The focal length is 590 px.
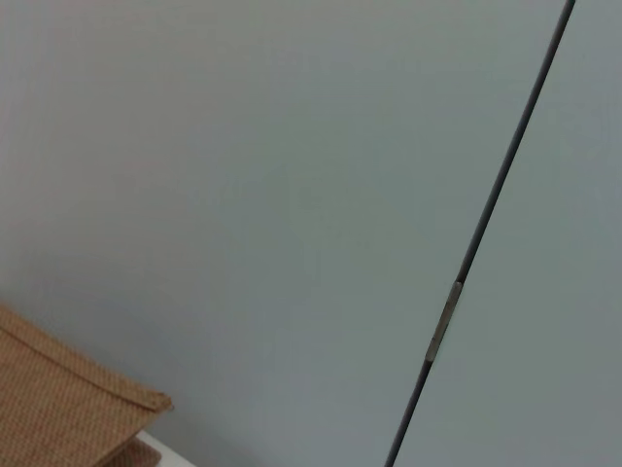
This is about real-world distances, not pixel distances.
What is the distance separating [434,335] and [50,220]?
0.287 meters

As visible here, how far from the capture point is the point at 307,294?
33.7 cm

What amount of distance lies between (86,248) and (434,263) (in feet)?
0.814

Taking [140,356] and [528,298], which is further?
[140,356]

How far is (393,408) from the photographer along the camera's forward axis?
319mm

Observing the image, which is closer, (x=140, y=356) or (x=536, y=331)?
(x=536, y=331)

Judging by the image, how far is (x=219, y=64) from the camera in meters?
0.347

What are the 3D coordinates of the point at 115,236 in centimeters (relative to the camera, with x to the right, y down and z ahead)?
(-13.7, 0.1, 39.9)

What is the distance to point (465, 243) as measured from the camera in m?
0.294

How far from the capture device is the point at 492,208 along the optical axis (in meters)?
0.287

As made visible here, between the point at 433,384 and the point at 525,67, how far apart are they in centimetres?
16.3

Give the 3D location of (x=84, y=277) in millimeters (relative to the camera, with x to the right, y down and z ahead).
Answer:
(-164, 30, 416)

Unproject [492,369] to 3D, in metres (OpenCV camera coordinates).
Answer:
(0.087, 0.067, 0.295)

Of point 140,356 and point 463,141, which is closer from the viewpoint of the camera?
point 463,141

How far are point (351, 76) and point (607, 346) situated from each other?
18.2 centimetres

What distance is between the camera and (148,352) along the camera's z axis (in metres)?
0.397

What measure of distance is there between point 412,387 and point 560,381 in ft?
0.239

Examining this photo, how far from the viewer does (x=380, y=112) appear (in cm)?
30.7

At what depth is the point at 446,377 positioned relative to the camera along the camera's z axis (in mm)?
305

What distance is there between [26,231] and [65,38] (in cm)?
14.2

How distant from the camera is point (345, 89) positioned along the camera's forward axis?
314mm
